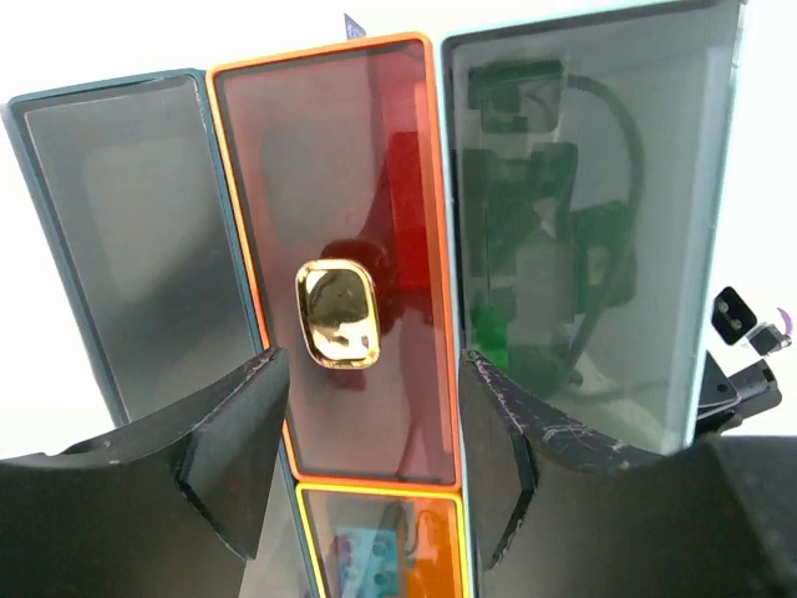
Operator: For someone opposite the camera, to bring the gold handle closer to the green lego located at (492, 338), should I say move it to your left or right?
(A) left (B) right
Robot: A
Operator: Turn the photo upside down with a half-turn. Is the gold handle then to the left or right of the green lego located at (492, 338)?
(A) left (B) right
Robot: B
